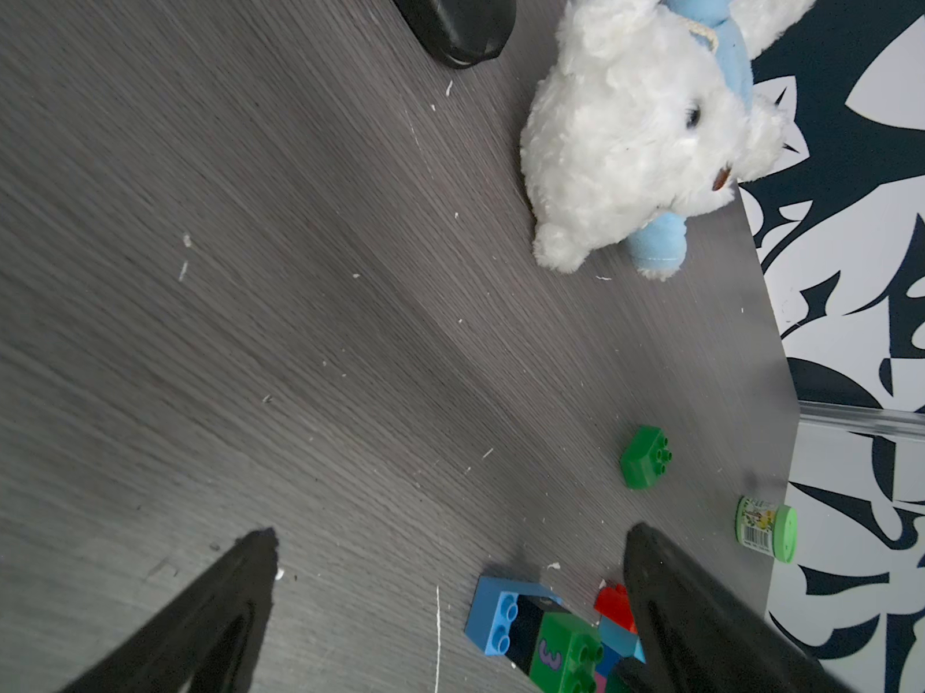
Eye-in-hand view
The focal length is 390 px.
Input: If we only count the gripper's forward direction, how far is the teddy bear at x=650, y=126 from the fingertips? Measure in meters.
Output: 0.147 meters
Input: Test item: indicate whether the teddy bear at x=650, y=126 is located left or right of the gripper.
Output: Right
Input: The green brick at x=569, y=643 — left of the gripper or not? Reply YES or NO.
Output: NO
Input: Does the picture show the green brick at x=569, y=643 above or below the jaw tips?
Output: Below
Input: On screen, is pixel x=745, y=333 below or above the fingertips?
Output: Above
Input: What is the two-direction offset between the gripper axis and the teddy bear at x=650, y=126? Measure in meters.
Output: 0.099 meters right, 0.087 meters up
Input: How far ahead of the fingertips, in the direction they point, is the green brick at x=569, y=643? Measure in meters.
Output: 0.050 meters
